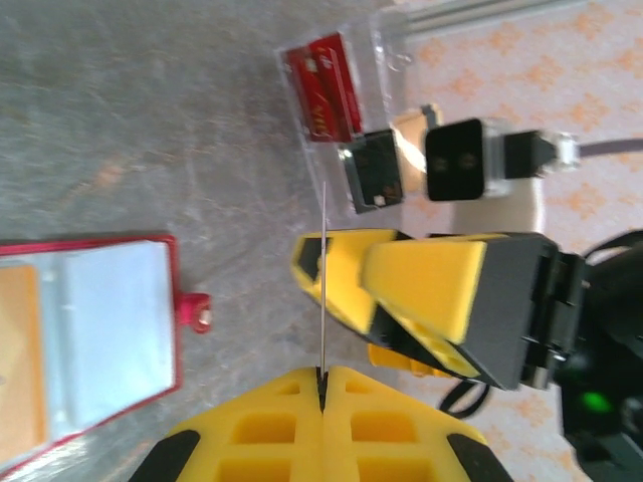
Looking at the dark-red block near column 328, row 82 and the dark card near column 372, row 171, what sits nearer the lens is the dark-red block.
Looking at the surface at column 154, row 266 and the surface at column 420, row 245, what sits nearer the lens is the surface at column 420, row 245.
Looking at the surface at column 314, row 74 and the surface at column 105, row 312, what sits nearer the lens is the surface at column 105, row 312.
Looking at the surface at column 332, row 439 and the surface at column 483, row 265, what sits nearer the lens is the surface at column 332, row 439.
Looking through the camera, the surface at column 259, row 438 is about 7.2 centimeters away.
